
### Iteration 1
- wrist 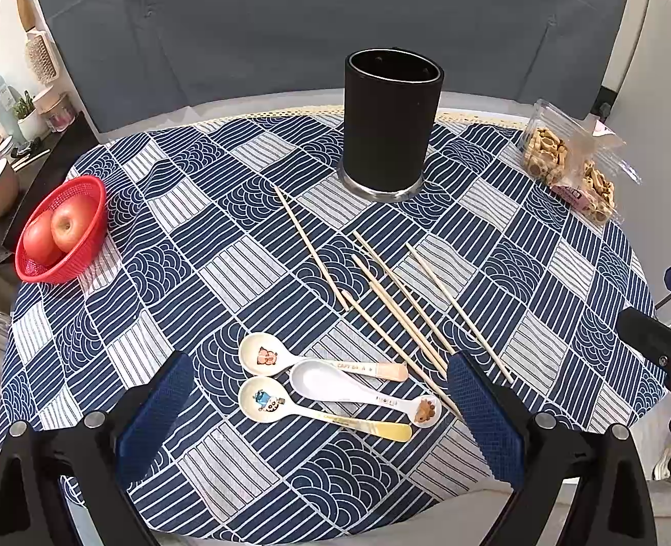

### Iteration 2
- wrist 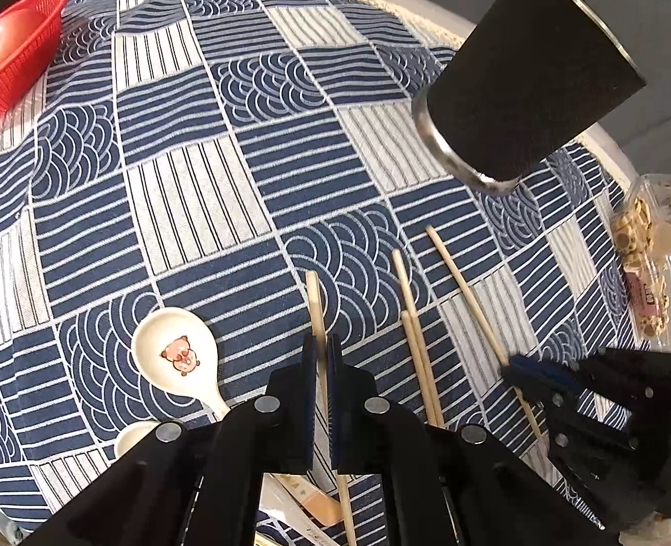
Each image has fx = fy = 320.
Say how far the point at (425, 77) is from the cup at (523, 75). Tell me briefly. 13.5 centimetres
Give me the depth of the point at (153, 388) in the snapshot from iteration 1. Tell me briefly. 8.1 centimetres from the camera.
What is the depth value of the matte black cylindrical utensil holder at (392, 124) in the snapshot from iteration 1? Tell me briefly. Its depth is about 29.4 centimetres.
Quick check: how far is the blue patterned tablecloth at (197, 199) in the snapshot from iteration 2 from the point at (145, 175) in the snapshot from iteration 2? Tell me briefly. They're about 4.0 centimetres apart.
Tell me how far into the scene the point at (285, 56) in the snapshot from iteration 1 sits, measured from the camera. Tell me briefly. The camera is 45.2 centimetres from the point at (285, 56) in the snapshot from iteration 1.
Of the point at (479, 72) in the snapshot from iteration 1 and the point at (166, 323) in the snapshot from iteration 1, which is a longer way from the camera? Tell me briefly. The point at (479, 72) in the snapshot from iteration 1 is deeper.
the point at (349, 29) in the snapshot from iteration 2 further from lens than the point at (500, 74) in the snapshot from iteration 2 yep
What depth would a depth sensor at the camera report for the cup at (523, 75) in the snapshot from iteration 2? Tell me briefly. The cup at (523, 75) in the snapshot from iteration 2 sits about 13.2 centimetres away.
